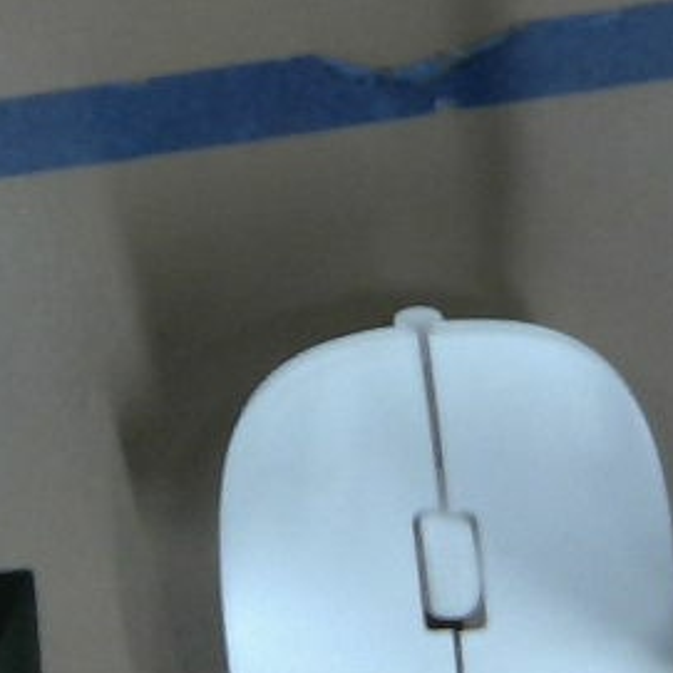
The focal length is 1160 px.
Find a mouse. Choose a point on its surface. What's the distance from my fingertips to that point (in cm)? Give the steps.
Where the fingertips would meet: at (380, 589), depth ≈ 16.0 cm
Mouse: at (448, 547), depth ≈ 14.0 cm
Forward = object depth − fingertip depth = 14.0 − 16.0 = -2.0 cm
Right of the fingertips ≈ 0.7 cm
Down from the fingertips ≈ -1.2 cm
Total distance = √(forward² + right² + down²) = √((-2.0)² + 0.7² + (-1.2)²) = 2.4 cm
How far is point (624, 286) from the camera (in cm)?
15.2
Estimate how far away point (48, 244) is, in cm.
14.8
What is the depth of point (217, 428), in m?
0.157
